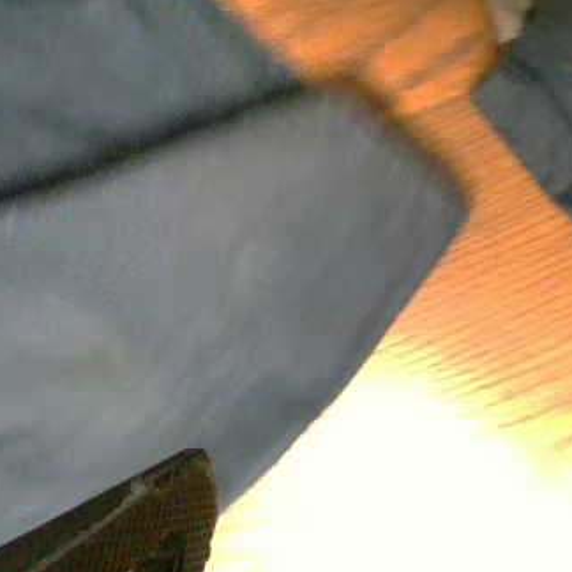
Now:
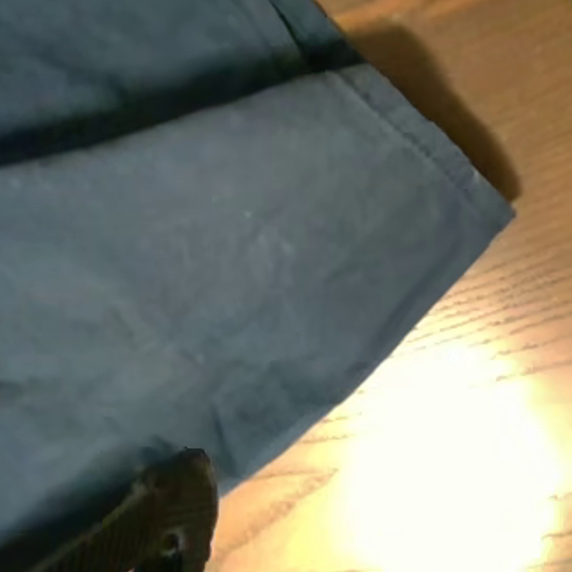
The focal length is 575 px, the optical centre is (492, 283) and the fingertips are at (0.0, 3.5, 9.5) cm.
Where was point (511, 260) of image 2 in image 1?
[440, 337]
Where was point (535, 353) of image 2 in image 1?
[470, 420]
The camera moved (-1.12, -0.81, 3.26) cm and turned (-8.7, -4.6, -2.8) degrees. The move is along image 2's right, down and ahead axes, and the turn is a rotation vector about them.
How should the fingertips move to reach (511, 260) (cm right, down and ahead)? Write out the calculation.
In image 1: (440, 337)
Lens distortion: small
Without the rotation = (440, 337) rotated by (8.7, 4.6, 2.8) degrees = (486, 248)
Shift in x = 486 - 511 = -25 px
Pixels from centre = 486 - 492 = -6 px
Depth = (focal length · move right - pixels from centre · move ahead) / shift = (575 · (-1.12) - (-6) · 3.26) / (-25) = (-644 - (-19.56)) / (-25) = -624.44 / (-25) = 25.0 cm
Right of the camera = (x - centre x) · depth / focal length = (511 - 492) · 25.0 / 575 = 0.8 cm
Down from the camera = (y - centre y) · depth / focal length = (260 - 283) · 25.0 / 575 = -1.0 cm
Offset = (right, down, depth) - fingertips = (0.8, -1.0, 25.0) - (0.0, 3.5, 9.5) = (0.8, -4.5, 15.5) cm
Would the fingertips close on that exact spot? no
